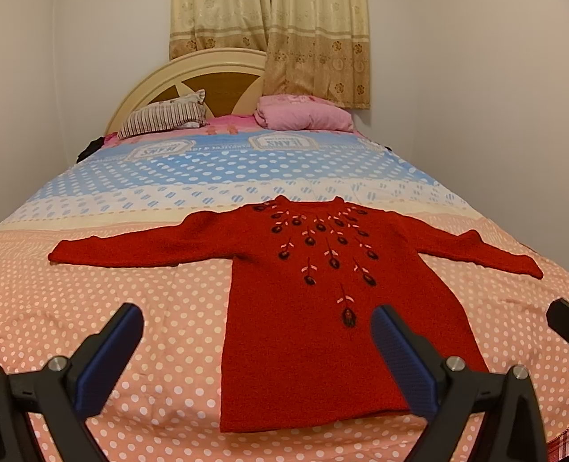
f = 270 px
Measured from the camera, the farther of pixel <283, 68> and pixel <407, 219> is pixel <283, 68>.
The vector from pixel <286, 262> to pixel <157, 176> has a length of 616mm.
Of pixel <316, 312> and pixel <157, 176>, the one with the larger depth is pixel <157, 176>.
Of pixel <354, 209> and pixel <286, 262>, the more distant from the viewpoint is pixel <354, 209>.
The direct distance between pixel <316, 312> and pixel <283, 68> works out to 1834mm.
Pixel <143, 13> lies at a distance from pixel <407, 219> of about 2209mm.
